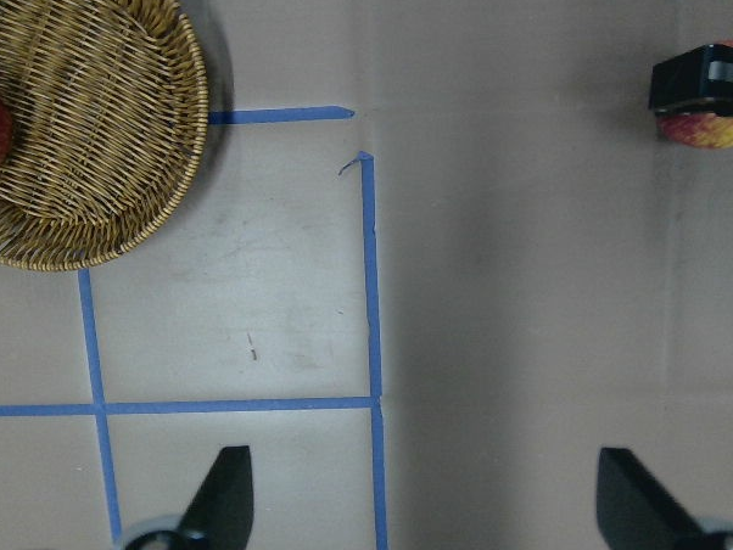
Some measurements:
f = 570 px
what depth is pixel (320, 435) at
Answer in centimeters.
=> 48.5 cm
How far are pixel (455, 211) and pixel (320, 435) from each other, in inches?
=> 8.7 in
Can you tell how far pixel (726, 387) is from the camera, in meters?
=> 0.464 m
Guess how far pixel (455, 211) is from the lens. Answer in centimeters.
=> 44.8 cm
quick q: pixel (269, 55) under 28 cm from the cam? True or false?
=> False
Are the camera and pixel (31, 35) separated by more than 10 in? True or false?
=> True
